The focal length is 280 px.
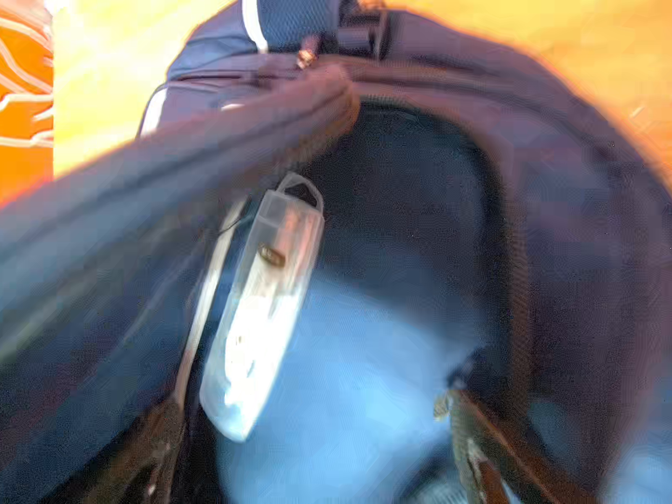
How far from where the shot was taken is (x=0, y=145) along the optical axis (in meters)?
0.425

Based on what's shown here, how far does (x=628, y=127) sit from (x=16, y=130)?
2.578ft

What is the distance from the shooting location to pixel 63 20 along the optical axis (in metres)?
0.445

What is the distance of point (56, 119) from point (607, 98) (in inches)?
28.57

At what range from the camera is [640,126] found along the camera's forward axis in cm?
17.5

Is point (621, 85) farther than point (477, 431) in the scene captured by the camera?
Yes

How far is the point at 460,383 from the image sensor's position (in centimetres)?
12.5

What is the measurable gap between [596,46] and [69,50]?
69.7cm

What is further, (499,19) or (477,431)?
(499,19)

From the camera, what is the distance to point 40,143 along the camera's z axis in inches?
18.47

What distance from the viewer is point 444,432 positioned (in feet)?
0.407

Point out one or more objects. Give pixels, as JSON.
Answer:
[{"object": "clear plastic case", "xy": [267, 305]}]

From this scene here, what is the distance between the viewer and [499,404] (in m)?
0.116

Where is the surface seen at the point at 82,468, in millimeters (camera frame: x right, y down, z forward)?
(-59, 47, 62)

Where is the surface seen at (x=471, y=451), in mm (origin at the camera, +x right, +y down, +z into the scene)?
(39, 55, 87)

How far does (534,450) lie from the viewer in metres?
0.072

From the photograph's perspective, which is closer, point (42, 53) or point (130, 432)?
point (130, 432)

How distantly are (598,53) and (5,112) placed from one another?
0.774 meters
